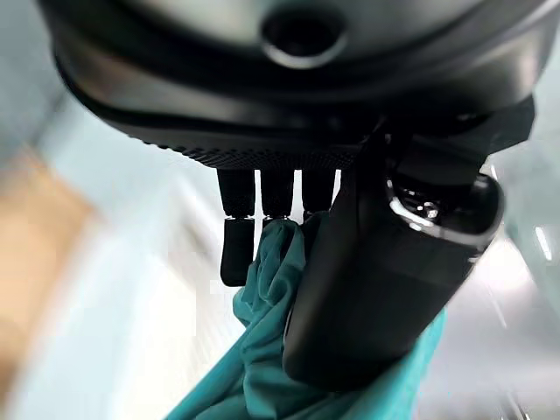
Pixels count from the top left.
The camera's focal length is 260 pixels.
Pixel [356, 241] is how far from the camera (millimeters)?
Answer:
72
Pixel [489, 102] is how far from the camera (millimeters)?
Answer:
53
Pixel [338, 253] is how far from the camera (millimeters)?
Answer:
73
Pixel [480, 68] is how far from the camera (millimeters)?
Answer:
49
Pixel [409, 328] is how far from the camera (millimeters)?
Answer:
66
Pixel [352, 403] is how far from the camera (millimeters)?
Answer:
81
